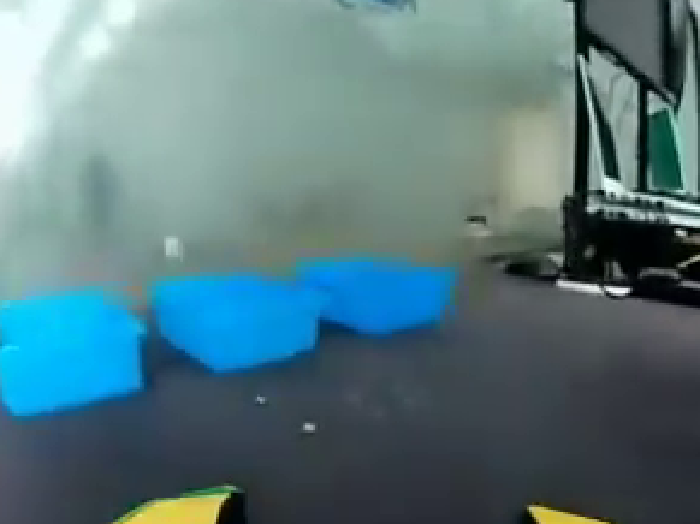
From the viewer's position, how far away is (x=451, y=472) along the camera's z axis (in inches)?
10.09

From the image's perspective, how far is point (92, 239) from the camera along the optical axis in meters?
0.608

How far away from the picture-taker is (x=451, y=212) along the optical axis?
3.626 feet

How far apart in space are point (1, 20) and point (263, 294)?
0.485m

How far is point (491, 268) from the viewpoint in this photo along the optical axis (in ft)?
3.081

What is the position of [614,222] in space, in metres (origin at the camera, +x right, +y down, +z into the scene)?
(0.441, -0.071, 0.773)

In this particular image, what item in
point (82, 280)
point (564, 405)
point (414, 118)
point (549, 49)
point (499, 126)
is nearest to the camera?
point (564, 405)

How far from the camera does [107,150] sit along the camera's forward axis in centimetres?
60.4

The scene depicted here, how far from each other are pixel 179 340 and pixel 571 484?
0.354m

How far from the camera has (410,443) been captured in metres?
0.290

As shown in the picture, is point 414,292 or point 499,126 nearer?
point 414,292

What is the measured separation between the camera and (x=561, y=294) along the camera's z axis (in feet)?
2.305

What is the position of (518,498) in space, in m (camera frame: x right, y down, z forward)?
(0.083, 0.118, 0.225)

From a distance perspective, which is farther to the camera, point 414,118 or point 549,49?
point 549,49

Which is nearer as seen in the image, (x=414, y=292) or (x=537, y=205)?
(x=414, y=292)

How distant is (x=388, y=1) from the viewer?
89.6 cm

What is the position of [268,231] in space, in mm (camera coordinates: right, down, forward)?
(-128, -48, 794)

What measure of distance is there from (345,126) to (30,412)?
70.0 centimetres

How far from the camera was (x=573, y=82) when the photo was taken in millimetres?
1464

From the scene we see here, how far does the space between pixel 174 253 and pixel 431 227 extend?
1.855 ft

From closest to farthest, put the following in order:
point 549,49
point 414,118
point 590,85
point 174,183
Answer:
1. point 174,183
2. point 590,85
3. point 414,118
4. point 549,49

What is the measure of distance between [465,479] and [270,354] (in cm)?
22.7

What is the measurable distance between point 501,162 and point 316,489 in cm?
111.7
